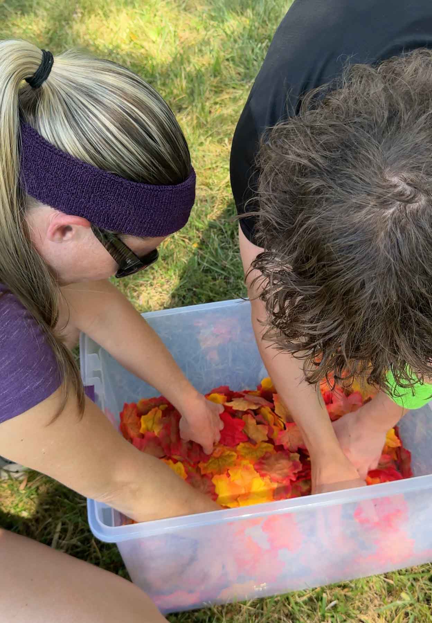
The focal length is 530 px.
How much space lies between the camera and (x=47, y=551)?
3.38ft

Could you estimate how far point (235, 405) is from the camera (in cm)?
142

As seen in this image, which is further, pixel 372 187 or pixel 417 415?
pixel 417 415

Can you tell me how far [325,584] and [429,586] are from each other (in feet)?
0.82

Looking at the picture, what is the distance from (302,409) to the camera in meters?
1.10

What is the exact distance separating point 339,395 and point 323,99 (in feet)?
2.72

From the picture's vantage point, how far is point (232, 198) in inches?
79.2

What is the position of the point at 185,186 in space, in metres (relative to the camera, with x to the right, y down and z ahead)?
(-0.05, -0.20, 0.82)

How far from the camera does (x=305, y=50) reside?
0.96 meters

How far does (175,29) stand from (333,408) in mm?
2047

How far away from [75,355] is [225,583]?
0.85m

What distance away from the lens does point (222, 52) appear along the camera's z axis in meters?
2.44

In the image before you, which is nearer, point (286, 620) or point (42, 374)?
point (42, 374)

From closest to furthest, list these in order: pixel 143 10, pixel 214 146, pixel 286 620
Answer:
pixel 286 620 → pixel 214 146 → pixel 143 10

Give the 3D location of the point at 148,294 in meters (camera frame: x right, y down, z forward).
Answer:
(-0.24, -0.06, 1.84)

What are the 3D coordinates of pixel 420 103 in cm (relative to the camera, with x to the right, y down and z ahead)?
(26, -26, 67)

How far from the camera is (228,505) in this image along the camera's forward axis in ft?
4.18

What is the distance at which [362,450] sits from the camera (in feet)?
4.03

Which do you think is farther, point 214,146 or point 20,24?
point 20,24

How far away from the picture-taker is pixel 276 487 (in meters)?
1.29

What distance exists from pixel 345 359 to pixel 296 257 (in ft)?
0.53

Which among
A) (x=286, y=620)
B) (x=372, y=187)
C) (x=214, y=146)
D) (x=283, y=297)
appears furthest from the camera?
(x=214, y=146)

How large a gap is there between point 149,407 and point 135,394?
137mm
